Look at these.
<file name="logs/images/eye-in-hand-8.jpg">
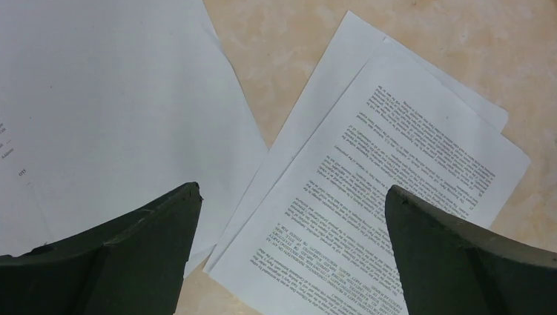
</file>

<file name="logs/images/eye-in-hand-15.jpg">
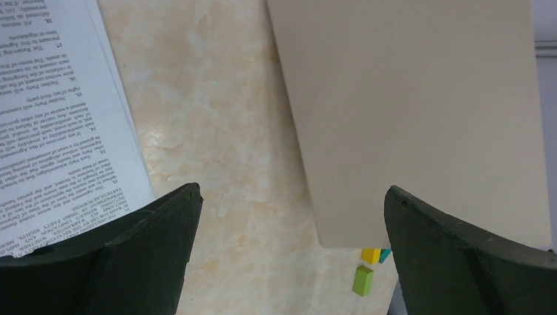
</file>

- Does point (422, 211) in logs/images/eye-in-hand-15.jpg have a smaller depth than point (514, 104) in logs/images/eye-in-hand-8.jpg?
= Yes.
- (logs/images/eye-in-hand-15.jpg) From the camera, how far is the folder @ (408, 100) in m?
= 0.310
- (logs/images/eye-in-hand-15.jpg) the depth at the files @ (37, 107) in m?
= 0.247
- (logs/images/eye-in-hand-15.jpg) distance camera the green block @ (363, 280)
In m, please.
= 0.628
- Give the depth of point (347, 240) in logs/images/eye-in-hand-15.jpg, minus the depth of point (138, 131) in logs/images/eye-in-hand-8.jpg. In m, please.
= 0.091
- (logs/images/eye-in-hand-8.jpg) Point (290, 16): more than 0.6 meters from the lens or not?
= No.
